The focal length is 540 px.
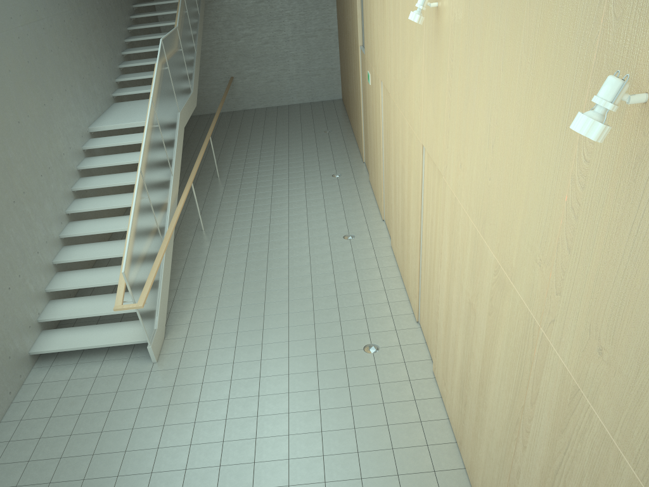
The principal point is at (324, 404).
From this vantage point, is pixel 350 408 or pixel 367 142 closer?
pixel 350 408

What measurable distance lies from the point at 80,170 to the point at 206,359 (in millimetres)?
4527

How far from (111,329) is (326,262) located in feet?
10.4

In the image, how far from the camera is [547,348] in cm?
267

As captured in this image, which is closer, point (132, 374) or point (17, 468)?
point (17, 468)

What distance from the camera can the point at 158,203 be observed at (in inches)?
282

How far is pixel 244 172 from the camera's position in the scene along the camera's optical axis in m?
11.4

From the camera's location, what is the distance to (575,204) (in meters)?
2.24

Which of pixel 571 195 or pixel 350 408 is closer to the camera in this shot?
pixel 571 195

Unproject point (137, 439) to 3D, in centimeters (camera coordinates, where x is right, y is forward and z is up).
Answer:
(-187, 540, -35)

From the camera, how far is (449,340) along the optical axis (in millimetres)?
4855

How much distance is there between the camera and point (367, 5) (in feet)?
26.3

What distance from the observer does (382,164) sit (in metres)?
8.29

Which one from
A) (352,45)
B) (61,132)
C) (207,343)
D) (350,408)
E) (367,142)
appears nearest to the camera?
(350,408)

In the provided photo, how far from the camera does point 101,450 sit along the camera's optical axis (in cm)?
533

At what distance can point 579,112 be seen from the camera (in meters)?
1.73

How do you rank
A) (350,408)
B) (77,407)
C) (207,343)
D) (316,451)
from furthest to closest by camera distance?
(207,343), (77,407), (350,408), (316,451)

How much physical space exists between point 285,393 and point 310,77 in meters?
13.1

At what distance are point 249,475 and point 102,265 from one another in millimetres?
5446

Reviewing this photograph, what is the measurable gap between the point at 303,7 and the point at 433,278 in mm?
12791

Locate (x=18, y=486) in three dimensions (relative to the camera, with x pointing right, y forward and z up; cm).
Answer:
(-288, 507, -76)

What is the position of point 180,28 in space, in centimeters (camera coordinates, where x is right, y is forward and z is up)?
(-257, 965, 673)

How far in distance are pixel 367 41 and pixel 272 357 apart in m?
5.80
